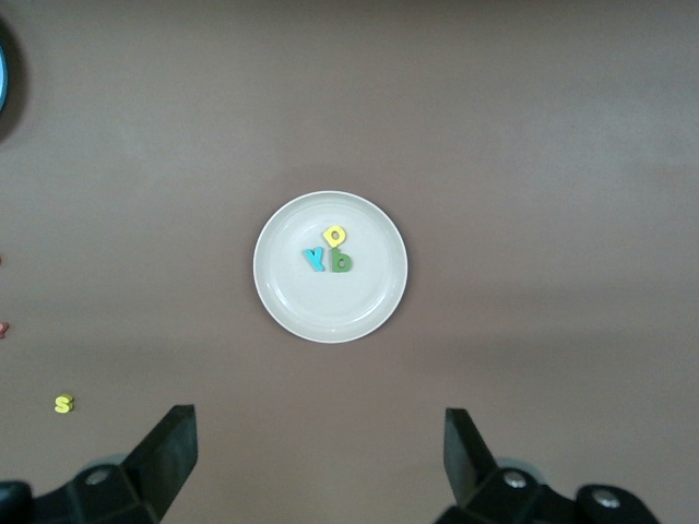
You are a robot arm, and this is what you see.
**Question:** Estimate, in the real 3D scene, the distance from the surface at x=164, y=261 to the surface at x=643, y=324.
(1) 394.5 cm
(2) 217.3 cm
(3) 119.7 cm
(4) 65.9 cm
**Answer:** (4)

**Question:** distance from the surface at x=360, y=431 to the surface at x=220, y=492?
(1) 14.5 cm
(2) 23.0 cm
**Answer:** (2)

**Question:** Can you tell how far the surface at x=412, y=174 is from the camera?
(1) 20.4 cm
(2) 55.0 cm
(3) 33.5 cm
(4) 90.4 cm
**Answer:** (2)

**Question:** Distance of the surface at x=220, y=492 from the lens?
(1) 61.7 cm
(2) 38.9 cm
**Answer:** (1)

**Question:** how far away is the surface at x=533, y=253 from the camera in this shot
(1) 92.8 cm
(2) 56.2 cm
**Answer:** (2)

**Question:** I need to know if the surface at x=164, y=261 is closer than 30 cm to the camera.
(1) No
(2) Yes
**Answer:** (1)

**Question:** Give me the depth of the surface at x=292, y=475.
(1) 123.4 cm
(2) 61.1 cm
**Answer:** (2)

